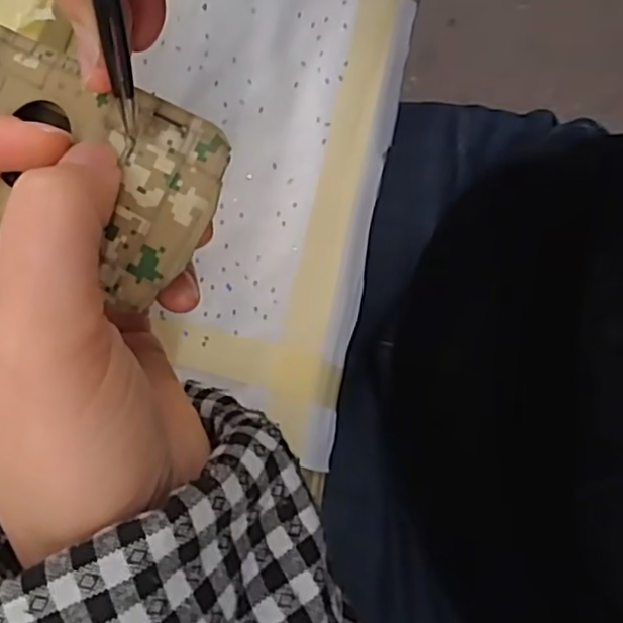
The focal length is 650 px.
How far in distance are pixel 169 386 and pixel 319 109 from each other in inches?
4.98

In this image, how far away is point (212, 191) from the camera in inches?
5.66

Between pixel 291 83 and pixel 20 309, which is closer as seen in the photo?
pixel 20 309

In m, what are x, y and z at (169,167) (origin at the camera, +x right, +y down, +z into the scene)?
(-0.033, -0.034, 0.144)

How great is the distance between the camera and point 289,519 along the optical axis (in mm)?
158

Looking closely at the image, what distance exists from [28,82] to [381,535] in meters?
0.337

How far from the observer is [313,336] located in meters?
0.242

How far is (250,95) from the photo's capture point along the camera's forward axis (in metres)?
0.243

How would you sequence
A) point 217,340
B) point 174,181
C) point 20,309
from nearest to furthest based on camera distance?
point 20,309, point 174,181, point 217,340

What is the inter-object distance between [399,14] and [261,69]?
0.060m

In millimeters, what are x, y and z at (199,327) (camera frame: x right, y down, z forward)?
(-42, 5, 231)

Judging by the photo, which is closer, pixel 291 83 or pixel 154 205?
pixel 154 205

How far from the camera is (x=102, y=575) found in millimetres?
122

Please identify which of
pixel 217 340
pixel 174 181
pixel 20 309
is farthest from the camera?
pixel 217 340

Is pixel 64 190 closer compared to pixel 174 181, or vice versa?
pixel 64 190

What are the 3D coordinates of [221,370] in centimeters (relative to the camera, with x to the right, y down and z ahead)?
(-3.4, 1.9, 23.1)

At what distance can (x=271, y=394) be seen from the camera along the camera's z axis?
0.234 meters

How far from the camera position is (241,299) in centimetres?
23.6

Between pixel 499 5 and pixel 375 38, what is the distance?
0.994 meters

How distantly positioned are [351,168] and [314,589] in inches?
5.89

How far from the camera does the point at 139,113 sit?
144 mm

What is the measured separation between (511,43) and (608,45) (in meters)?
0.137

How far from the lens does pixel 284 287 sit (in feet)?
0.786
